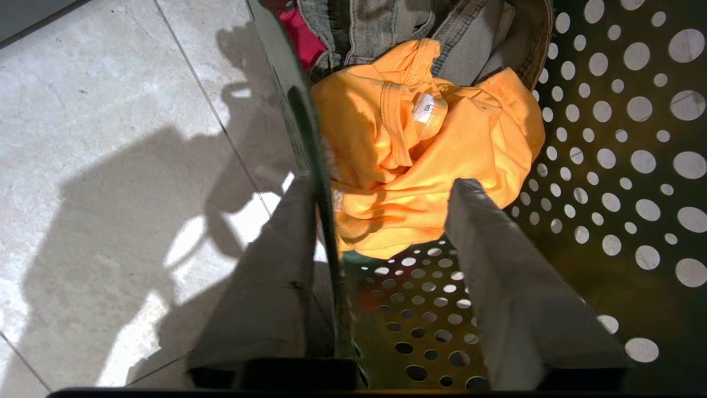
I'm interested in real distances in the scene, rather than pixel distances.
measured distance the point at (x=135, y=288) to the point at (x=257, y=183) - 21.0 centimeters
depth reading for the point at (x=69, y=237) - 43.9 centimeters
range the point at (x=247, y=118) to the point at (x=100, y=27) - 18.5 centimeters
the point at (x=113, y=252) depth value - 45.5 centimeters
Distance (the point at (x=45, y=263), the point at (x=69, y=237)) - 4.2 centimeters
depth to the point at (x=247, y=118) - 46.7 centimeters
